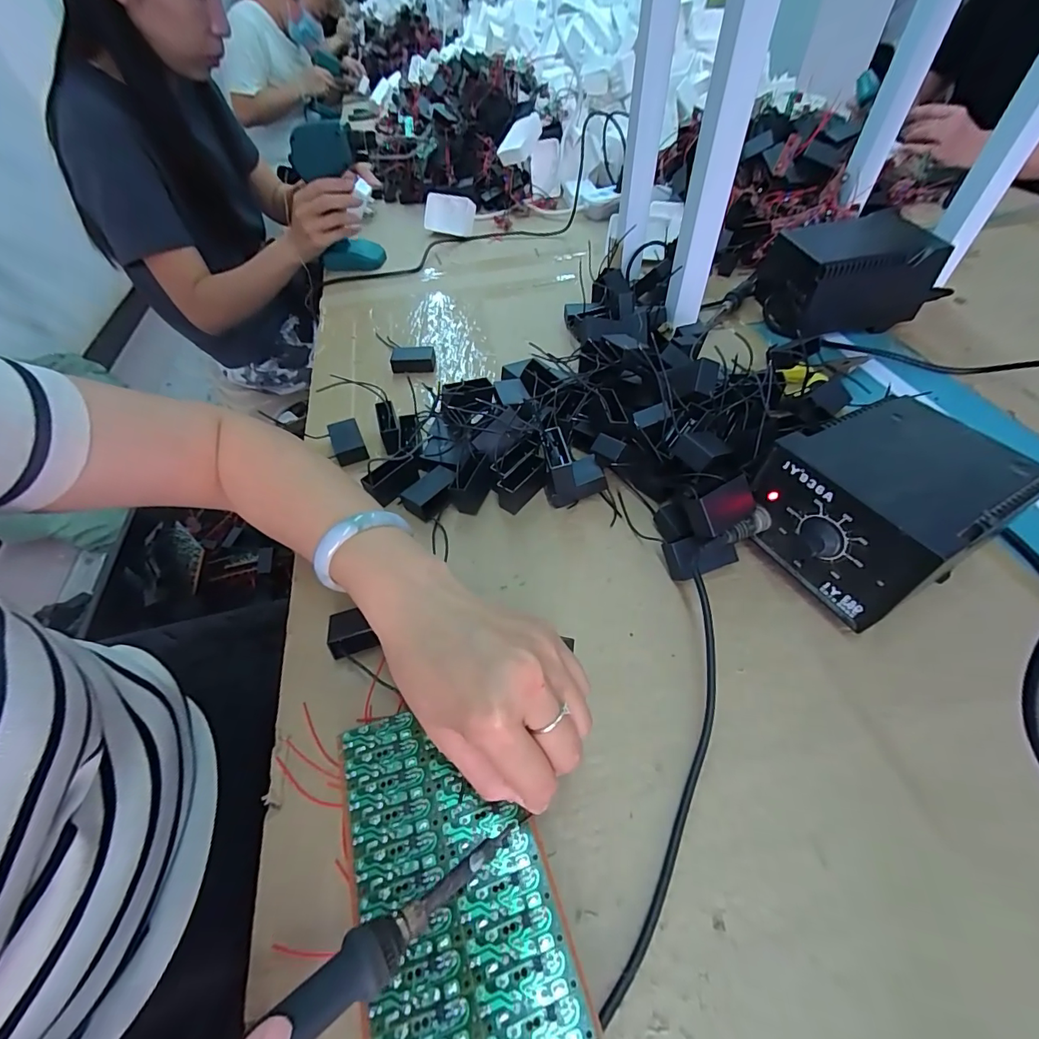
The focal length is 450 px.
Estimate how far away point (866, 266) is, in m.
0.493
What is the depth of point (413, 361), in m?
0.516
